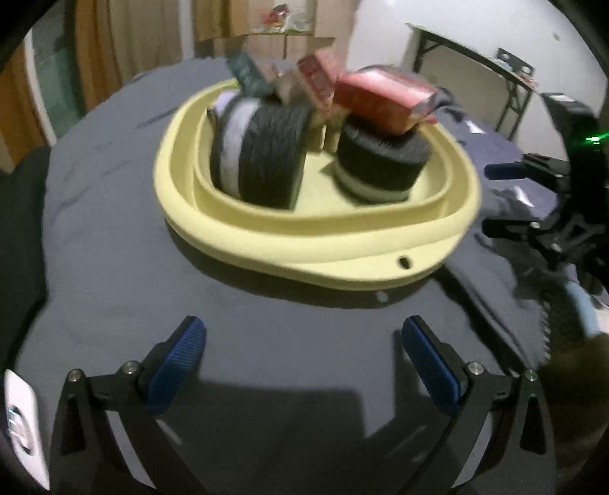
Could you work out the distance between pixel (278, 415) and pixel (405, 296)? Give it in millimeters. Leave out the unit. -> 110
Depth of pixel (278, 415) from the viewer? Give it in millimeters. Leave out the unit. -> 103
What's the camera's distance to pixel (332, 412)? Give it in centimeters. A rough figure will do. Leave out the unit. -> 11
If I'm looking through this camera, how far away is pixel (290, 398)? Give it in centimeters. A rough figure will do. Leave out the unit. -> 11
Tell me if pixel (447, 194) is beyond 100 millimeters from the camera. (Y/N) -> Y
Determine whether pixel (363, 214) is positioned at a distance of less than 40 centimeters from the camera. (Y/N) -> Y
